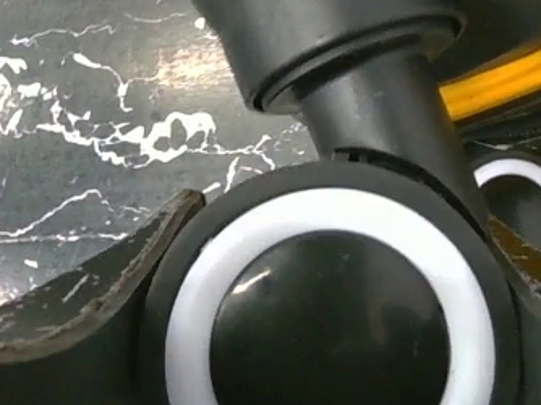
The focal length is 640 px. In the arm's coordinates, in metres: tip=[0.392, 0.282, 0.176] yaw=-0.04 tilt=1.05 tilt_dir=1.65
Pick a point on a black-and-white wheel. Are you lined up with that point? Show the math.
Black-and-white wheel: pixel (331, 360)
Where the gripper would land if it went straight down: (332, 214)
Offset right in the picture ~ 0.013 m
Offset up in the picture ~ -0.023 m
Picture right, in the arm's axes = (cos(yaw), sin(yaw)) = (cos(-0.04), sin(-0.04)) = (0.999, -0.040)
Picture up, in the arm's axes = (-sin(yaw), cos(yaw)) = (0.040, 0.999)
Move = offset right * picture right + offset up * picture up = 0.013 * (0.999, -0.040) + (-0.023) * (0.040, 0.999) = (0.012, -0.023) m
New position = tip + move = (0.392, 0.282) + (0.012, -0.023) = (0.404, 0.259) m
Distance to move = sqrt(0.012**2 + (-0.023)**2) = 0.026 m
Lined up (within 0.02 m)? 0.026 >= 0.02, so no
